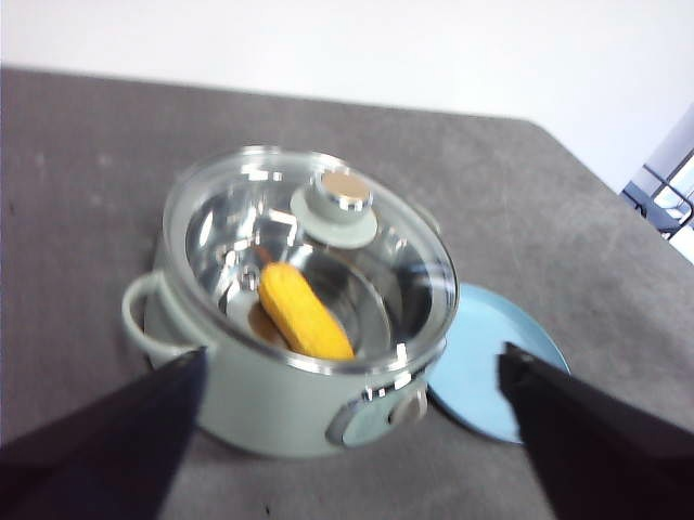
The distance between the lens and the spot at pixel (56, 446) is 8.1 cm.
The spot at pixel (659, 118) is at a depth of 142.7 cm.
The difference in camera distance, the spot at pixel (656, 64) minus the spot at pixel (642, 243), is 33.1 cm.
The camera is separated from the spot at pixel (422, 460) by 44.6 cm.
